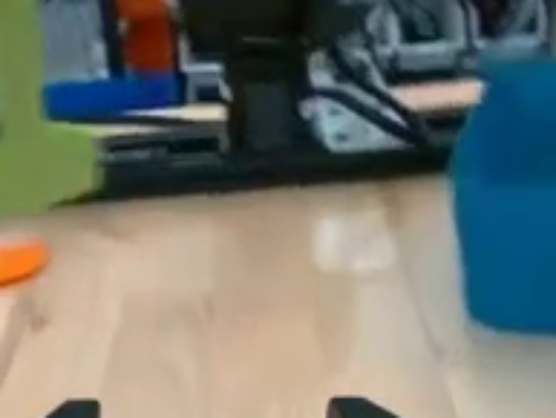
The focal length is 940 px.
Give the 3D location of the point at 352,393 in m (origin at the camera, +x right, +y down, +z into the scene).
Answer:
(0.029, 0.075, 0.385)

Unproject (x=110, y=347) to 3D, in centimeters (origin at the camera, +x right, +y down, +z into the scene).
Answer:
(-7.8, 6.5, 42.6)

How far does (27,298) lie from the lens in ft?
1.555

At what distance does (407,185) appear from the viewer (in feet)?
1.901

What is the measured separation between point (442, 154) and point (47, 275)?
248mm

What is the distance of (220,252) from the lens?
512 mm

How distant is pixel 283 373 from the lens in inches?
15.75

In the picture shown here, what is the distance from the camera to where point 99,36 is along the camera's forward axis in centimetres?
264.8

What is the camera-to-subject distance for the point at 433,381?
0.389 m

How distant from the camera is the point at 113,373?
0.406m

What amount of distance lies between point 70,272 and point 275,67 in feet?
0.583

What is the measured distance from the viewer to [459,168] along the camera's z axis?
1.366ft

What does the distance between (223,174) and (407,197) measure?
0.111m

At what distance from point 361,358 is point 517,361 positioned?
0.062m

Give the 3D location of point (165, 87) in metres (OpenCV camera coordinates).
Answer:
(-0.290, -0.302, 2.363)

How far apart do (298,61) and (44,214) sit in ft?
0.596

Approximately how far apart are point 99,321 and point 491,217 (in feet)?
0.610

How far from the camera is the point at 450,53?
223.4cm
